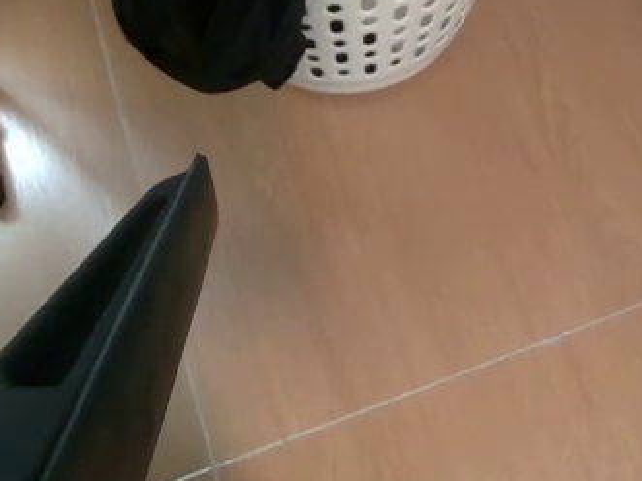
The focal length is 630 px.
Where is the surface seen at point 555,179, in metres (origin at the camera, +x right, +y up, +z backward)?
(0.285, 0.074, -0.730)

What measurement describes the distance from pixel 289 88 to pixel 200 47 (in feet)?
0.99

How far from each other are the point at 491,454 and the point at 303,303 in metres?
0.26

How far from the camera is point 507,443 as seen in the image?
0.66 meters

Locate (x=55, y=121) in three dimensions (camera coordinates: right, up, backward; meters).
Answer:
(-0.323, 0.148, -0.814)

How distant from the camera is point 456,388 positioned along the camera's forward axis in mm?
679

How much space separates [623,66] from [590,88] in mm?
56

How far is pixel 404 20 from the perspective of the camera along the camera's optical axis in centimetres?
61.8

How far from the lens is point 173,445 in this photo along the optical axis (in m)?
0.70

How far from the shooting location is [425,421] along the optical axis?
2.210ft

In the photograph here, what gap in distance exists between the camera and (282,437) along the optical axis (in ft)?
2.25

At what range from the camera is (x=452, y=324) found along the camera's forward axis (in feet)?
2.29

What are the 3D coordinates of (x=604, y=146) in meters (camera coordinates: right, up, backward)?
(0.351, 0.116, -0.735)

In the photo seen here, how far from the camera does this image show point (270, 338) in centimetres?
71.5

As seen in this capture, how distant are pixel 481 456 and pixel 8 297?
55.6 centimetres

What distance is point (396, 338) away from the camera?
0.70 metres

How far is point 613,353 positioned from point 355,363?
28.8cm

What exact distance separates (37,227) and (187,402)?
0.905 ft
